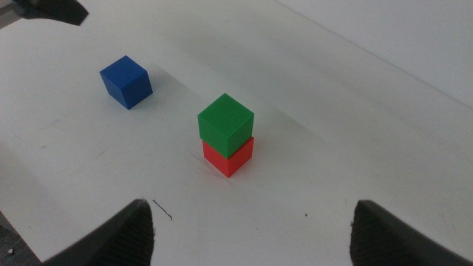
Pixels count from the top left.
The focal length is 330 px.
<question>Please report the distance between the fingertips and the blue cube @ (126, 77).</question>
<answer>Something like 42.8 centimeters.</answer>
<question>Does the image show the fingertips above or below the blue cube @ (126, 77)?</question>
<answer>The fingertips appear below the blue cube @ (126, 77) in the image.</answer>
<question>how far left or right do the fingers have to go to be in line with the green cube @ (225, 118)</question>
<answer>From here, 2.1 centimeters to the left.</answer>
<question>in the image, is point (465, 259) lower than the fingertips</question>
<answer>Yes.</answer>
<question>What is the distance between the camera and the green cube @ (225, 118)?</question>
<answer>Roughly 40.7 centimeters from the viewpoint.</answer>
